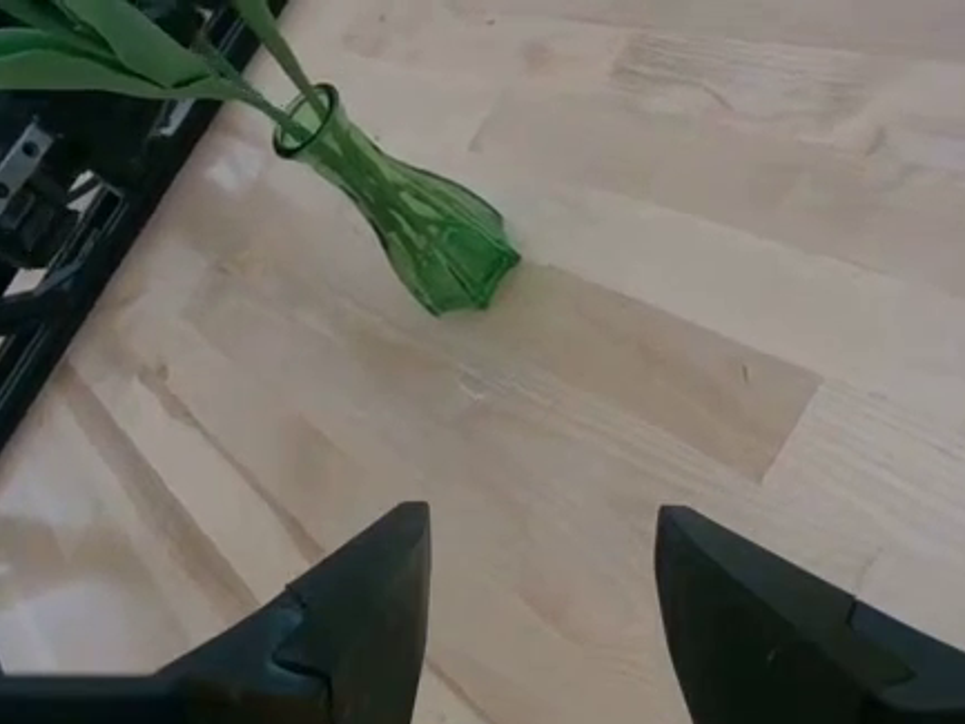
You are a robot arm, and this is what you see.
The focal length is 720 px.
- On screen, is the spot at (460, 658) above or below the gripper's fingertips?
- In the picture, the spot at (460, 658) is below the gripper's fingertips.
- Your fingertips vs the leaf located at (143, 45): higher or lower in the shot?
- The fingertips are lower in the shot.
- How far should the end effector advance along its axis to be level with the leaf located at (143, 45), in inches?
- I'd say 7 in.
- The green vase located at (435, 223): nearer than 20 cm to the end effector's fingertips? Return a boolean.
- False
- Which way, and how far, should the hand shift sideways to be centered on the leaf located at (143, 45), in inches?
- 5 in to the left, roughly.
